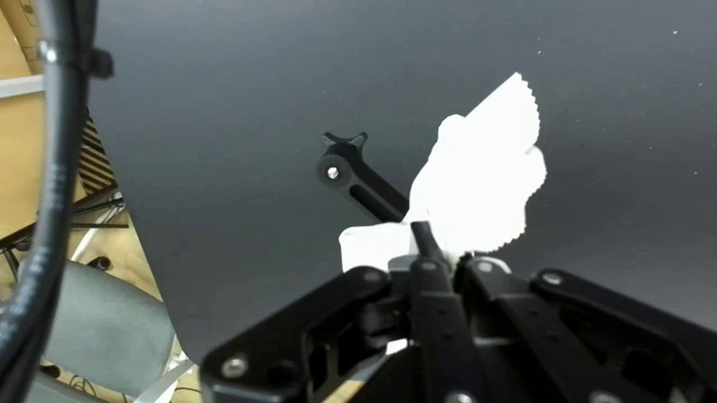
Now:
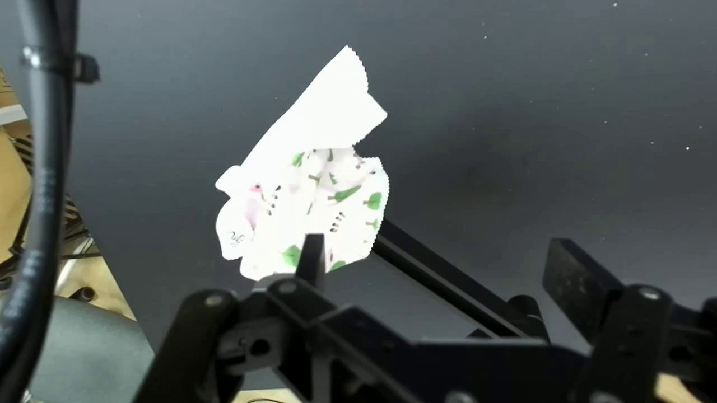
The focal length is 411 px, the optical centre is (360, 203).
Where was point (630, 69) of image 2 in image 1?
[682, 95]
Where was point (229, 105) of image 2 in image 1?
[277, 94]
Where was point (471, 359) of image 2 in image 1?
on the gripper
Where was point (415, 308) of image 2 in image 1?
hidden
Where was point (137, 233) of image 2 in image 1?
[171, 210]
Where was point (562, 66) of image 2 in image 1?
[614, 86]
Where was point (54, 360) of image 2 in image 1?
[69, 324]
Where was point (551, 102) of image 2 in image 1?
[598, 121]
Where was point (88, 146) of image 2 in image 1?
[134, 121]
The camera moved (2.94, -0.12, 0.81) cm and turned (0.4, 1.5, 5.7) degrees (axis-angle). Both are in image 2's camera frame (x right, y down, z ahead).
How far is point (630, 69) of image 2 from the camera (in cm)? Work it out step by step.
Same point in image 1: (682, 95)
Lens distortion: small
Without the rotation = (682, 95) rotated by (-0.4, -1.5, -5.7) degrees = (653, 70)
Parallax in x = 653 − 630 = 23 px
Pixels from centre = 653 − 360 = 293 px
Depth = (focal length × move right − pixels from centre × move ahead) ÷ parallax = (411 × 2.94 − 293 × 0.81) ÷ 23 = (1208.34 − 237.33) ÷ 23 = 971.01 ÷ 23 = 42.2 cm
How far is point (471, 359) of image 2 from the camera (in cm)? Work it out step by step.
Same point in image 1: it moves with the camera, so can't triangulate
Depth ≈ 9.1 cm
